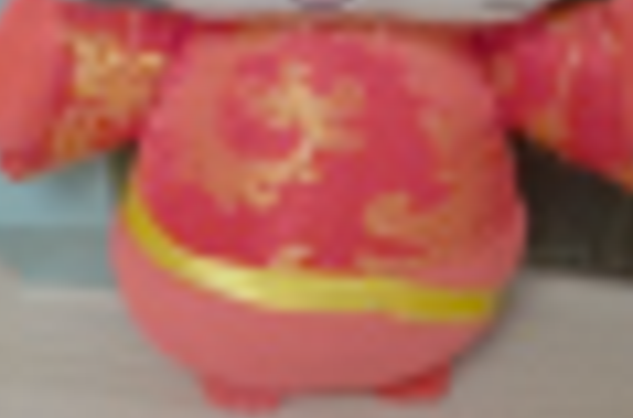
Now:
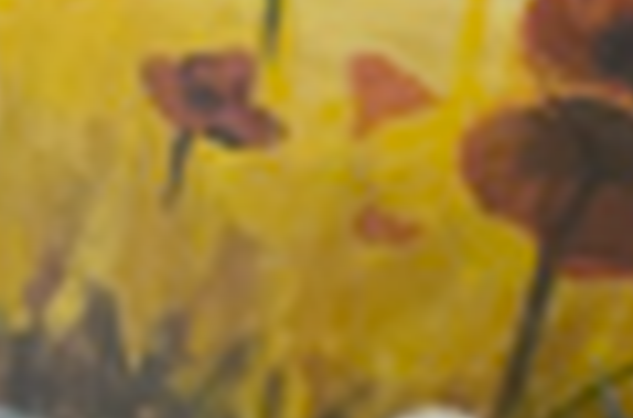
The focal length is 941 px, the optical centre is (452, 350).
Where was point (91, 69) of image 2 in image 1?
out of view
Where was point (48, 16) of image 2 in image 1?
out of view
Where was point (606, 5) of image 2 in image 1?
out of view
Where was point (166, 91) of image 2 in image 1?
out of view
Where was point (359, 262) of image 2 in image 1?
out of view
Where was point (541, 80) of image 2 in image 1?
out of view
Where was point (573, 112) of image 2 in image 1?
out of view
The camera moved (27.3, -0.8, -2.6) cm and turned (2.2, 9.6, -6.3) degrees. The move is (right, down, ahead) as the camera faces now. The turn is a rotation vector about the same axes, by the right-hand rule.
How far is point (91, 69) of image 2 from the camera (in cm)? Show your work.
Match in image 1: out of view, so can't triangulate
Depth by eye ≈ 27.6 cm
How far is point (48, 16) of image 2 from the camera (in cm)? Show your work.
Match in image 1: out of view, so can't triangulate
Depth by eye ≈ 26.6 cm
